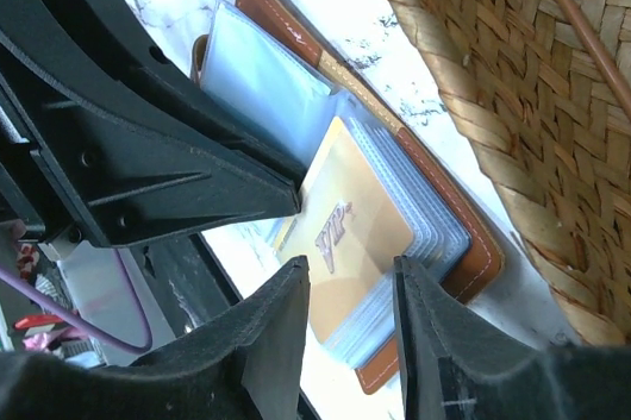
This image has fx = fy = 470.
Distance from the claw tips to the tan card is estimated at two centimetres.
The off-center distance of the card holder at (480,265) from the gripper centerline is four centimetres right.
